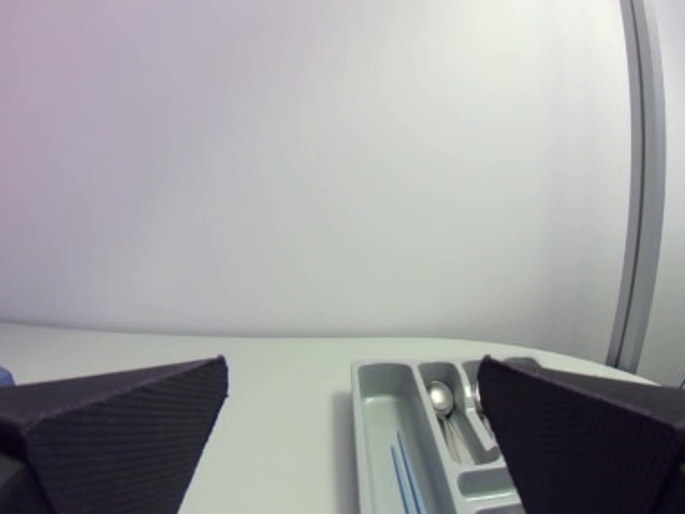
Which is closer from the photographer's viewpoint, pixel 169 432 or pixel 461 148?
pixel 169 432

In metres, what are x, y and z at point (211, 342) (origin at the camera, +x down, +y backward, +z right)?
(0.170, -0.776, -0.263)

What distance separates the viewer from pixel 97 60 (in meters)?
0.702

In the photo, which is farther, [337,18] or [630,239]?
[337,18]

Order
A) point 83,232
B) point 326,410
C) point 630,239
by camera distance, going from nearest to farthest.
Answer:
point 326,410 < point 630,239 < point 83,232

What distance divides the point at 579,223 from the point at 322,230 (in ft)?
1.893

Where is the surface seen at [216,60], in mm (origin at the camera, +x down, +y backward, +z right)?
(-392, -722, -253)

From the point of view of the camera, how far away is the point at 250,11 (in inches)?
27.71

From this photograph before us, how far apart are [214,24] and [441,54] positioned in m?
0.463

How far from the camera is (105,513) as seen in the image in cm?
4.9

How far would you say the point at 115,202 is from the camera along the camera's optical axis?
2.521ft

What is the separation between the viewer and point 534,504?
0.067 meters

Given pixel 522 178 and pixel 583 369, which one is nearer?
pixel 583 369

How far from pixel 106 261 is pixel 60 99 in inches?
15.46

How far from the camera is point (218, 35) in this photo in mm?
711

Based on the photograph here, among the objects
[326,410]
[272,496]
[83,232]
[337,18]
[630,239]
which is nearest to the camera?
[272,496]

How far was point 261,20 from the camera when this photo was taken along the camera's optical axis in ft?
2.327

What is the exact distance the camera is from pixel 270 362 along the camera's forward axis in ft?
2.299

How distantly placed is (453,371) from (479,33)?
667 millimetres

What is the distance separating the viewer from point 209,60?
722 millimetres

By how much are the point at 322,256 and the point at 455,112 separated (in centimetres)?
39.4

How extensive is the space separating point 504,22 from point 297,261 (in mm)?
676

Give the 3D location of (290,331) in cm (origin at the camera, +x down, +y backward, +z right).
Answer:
(15.5, -83.7, -10.9)
